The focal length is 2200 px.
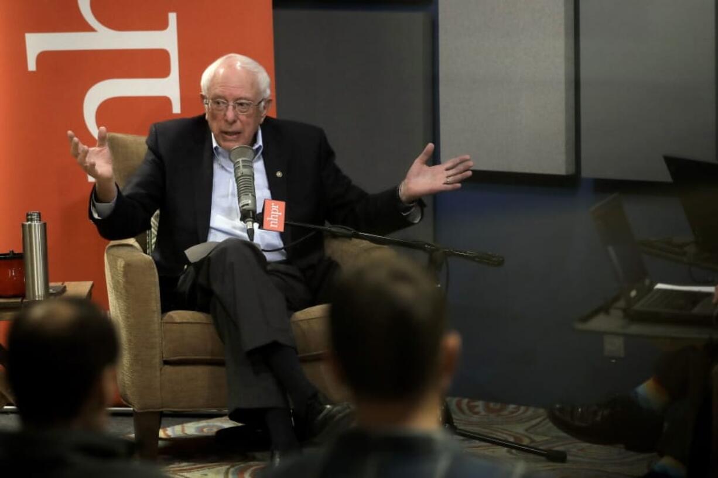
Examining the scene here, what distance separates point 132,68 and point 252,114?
0.91 meters

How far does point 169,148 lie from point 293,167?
0.43 meters

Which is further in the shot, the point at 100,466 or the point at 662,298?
the point at 662,298

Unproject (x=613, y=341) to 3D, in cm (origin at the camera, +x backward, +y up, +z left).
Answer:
(-694, -32, -80)

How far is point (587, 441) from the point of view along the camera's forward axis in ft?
23.3

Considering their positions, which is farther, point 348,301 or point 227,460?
point 227,460

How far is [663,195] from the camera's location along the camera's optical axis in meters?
6.58

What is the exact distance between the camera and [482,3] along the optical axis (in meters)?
7.55

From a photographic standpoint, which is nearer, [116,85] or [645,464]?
[645,464]

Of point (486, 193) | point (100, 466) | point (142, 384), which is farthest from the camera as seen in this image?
point (486, 193)

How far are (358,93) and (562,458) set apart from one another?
6.40ft

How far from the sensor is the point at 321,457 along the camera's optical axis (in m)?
2.31

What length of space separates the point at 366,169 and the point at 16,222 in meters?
1.31

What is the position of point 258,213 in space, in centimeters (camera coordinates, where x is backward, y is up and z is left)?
(-693, 8, 32)

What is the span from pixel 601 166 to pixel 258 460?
142 centimetres

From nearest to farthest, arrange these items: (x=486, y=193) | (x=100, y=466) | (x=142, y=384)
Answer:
(x=100, y=466) < (x=142, y=384) < (x=486, y=193)

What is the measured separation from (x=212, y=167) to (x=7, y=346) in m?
4.70

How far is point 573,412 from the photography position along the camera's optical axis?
289 inches

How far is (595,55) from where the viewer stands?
22.7 feet

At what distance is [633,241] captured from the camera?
672cm

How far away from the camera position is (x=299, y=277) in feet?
22.8

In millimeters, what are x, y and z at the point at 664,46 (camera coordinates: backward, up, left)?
(-6603, 579, -918)

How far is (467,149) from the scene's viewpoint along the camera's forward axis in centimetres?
779
